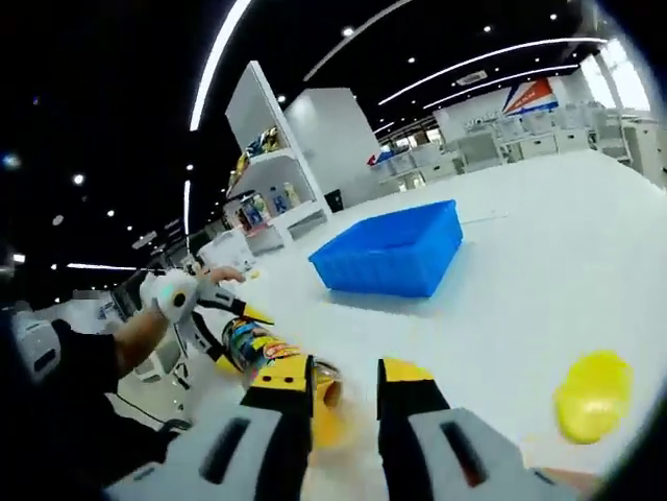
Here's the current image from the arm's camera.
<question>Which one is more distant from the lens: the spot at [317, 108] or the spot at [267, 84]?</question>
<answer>spot at [317, 108]</answer>
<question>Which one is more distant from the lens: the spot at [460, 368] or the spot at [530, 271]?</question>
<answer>spot at [530, 271]</answer>
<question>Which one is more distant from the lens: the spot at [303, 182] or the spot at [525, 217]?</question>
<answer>spot at [303, 182]</answer>
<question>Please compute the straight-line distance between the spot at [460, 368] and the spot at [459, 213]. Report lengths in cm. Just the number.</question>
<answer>41.2</answer>
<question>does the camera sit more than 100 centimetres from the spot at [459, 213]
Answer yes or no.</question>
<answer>No.</answer>
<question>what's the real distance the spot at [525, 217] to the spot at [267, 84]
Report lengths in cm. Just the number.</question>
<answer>162.2</answer>
